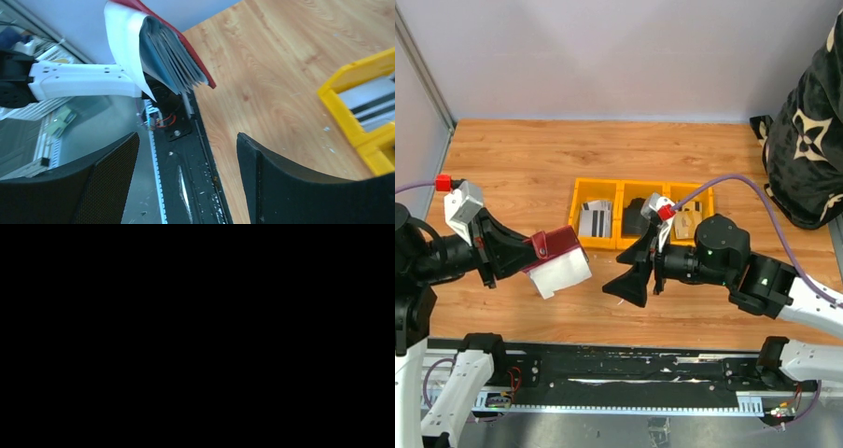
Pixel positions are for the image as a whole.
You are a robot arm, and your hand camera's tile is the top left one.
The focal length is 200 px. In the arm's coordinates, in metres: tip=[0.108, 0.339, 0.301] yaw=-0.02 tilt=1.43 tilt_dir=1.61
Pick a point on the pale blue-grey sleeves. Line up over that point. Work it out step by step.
Pale blue-grey sleeves: pixel (170, 49)
Where the gripper would land: (247, 195)
Offset right in the picture ≈ 0.003 m
Offset up in the picture ≈ 0.048 m
Picture right, in the arm's axes = (cos(yaw), sin(yaw)) = (cos(-0.02), sin(-0.02)) = (1.000, -0.020)
Picture up, in the arm's axes = (-sin(yaw), cos(yaw)) = (0.020, 1.000)
Move = offset right × picture right + offset up × picture up = 0.003 × (1.000, -0.020) + 0.048 × (0.020, 1.000) = (0.004, 0.048) m
Goal = tip + move = (0.108, 0.339) + (0.004, 0.048) = (0.112, 0.387) m
Length of the move = √(0.004² + 0.048²) = 0.048 m
Already lined up (within 0.02 m)? 0.048 ≥ 0.02, so no
